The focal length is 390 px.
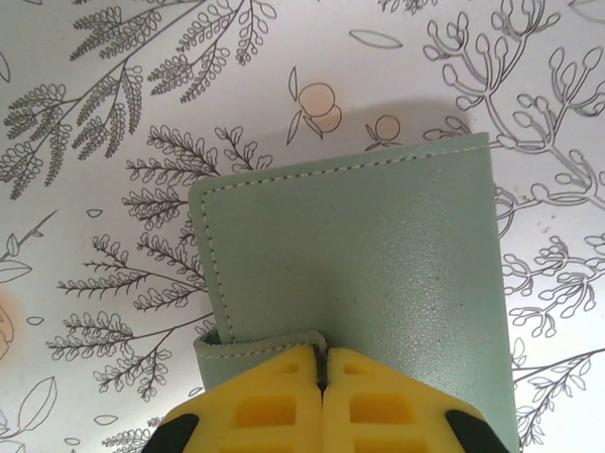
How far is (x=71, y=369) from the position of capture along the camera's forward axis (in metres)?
0.119

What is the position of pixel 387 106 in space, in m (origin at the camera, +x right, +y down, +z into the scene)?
(0.023, -0.032, 0.105)

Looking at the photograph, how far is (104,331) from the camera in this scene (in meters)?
0.117

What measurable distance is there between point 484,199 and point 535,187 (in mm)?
24

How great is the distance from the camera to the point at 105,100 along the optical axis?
0.105 m

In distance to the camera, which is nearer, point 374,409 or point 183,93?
point 374,409

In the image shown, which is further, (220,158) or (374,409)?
(220,158)

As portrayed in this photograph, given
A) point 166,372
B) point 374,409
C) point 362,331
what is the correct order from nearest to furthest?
point 374,409 < point 362,331 < point 166,372

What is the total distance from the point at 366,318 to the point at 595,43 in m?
0.095

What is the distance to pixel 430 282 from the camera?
0.097m

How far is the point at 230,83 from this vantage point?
10.4 cm

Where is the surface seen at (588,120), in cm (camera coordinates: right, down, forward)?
(7.9, -2.9, 10.5)

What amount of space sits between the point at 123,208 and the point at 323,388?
0.074 metres

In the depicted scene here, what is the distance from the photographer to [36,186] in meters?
0.109

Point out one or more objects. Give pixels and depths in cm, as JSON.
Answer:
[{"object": "card holder", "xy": [391, 256], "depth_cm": 9.6}]

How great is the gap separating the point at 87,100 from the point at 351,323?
0.297 feet

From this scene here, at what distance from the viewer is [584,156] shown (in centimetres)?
10.7

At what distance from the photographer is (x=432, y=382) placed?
0.101m
